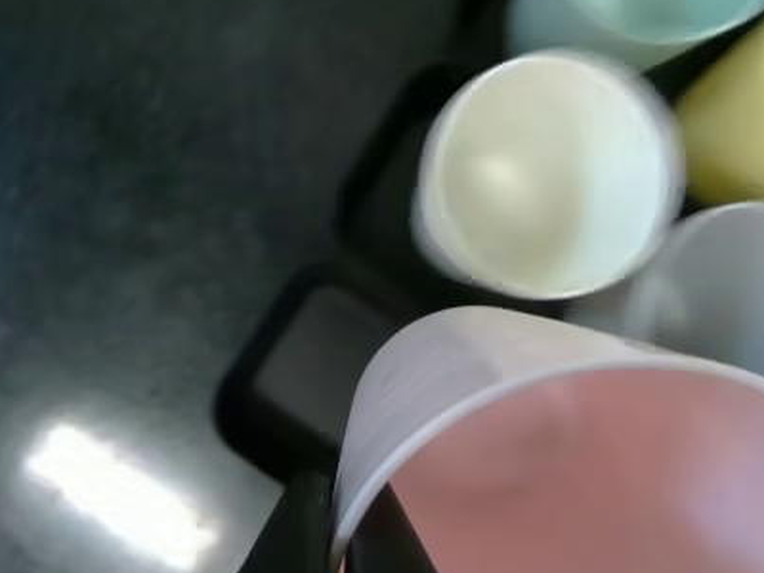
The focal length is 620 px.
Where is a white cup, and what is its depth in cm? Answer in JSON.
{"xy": [551, 186], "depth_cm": 20.5}
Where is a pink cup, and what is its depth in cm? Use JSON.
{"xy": [659, 518], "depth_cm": 12.3}
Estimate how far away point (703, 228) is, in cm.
18.6
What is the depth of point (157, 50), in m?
0.277
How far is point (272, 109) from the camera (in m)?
0.278
